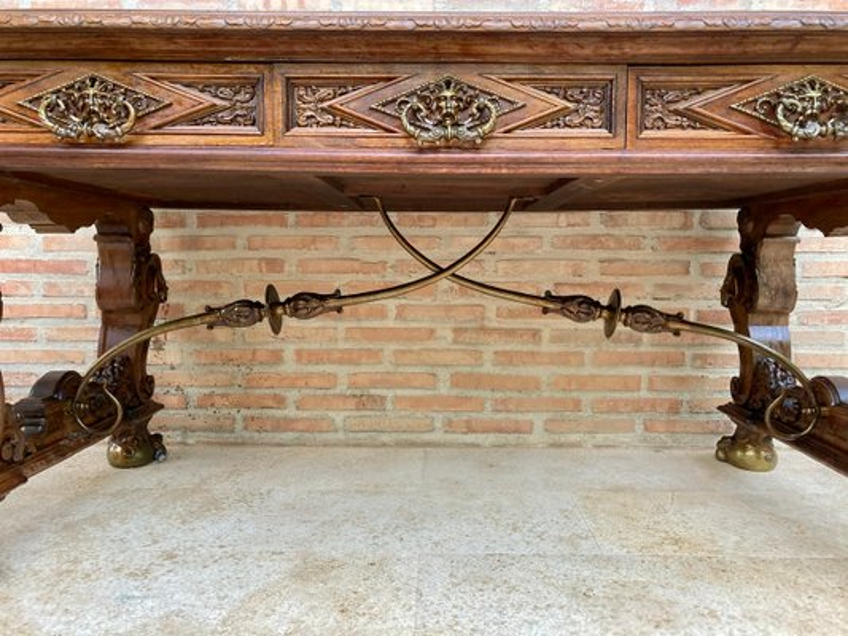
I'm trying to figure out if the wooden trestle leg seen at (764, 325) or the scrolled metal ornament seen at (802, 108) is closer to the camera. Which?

scrolled metal ornament

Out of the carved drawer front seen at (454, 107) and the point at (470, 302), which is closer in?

carved drawer front seen at (454, 107)

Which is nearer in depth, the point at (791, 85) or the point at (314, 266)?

point at (791, 85)

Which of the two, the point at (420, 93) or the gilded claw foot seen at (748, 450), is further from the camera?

gilded claw foot seen at (748, 450)

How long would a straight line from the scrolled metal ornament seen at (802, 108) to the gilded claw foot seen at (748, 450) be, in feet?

3.2

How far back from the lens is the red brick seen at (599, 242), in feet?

7.1

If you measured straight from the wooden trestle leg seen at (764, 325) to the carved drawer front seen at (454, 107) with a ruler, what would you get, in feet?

3.4

